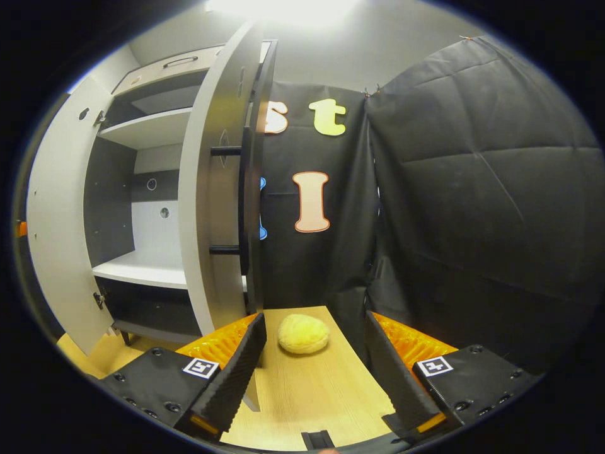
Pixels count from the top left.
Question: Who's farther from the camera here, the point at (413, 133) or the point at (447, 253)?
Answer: the point at (413, 133)

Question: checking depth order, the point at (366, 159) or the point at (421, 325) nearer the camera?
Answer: the point at (421, 325)

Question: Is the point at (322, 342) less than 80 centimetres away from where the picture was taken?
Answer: yes

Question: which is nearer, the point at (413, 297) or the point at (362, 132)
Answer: the point at (413, 297)

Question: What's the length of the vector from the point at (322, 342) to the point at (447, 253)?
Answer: 51.1 centimetres

